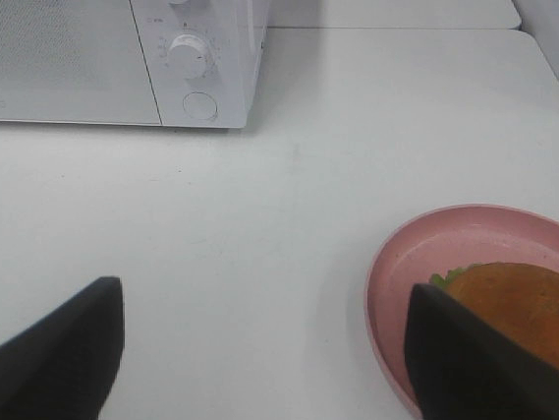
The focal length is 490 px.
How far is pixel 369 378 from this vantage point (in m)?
0.356

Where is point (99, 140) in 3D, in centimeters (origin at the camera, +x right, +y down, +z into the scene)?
(-19.2, -7.5, 52.1)

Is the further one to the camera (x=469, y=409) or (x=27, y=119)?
(x=27, y=119)

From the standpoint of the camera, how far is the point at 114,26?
42.9cm

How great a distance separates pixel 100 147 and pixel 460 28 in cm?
46.3

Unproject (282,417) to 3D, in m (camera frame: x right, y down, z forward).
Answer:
(0.002, 0.142, 0.347)

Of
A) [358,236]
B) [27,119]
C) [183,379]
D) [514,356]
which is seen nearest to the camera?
[514,356]

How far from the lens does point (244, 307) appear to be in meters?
0.400

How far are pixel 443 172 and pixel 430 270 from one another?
11.8 cm

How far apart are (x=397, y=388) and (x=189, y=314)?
0.168 meters

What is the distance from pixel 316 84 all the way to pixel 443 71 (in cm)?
14.7

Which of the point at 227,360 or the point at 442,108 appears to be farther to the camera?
the point at 442,108

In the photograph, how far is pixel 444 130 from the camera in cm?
50.9

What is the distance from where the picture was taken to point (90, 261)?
16.85 inches

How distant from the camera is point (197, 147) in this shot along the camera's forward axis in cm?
51.9

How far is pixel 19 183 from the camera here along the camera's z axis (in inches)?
18.85

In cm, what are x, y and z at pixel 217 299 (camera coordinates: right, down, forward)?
(-5.1, 7.3, 40.5)

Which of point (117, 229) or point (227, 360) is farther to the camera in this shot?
point (117, 229)

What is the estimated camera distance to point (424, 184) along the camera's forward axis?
18.25 inches

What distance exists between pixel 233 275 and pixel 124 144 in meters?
0.206

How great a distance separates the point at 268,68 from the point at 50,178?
0.921 ft

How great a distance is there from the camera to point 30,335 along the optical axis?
0.090 metres

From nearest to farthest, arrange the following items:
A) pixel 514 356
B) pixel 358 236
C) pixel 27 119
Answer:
pixel 514 356, pixel 358 236, pixel 27 119
